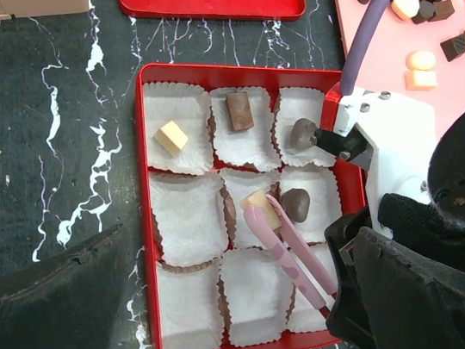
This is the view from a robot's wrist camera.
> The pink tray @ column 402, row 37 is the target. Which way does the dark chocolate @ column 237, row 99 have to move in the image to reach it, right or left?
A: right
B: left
A
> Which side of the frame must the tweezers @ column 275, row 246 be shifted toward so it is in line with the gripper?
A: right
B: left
B
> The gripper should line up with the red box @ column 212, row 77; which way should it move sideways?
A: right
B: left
B
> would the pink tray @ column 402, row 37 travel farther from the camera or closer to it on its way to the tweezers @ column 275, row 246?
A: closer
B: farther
A
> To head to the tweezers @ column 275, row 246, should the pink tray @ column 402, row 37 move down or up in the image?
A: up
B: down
B
